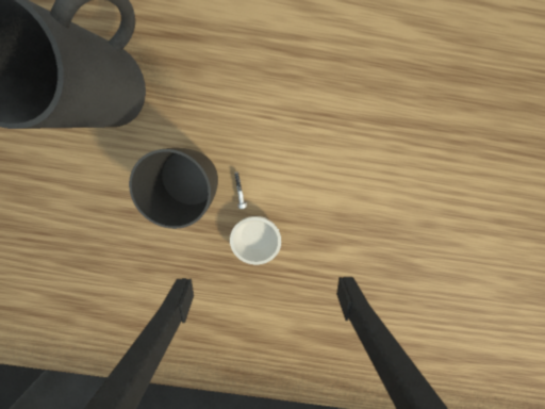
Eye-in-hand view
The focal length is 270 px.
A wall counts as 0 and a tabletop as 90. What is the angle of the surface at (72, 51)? Roughly 0°
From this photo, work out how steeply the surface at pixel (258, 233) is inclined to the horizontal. Roughly 0°
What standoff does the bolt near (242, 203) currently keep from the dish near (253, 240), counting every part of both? Roughly 10 mm
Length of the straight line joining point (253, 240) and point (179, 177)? Roughly 99 mm
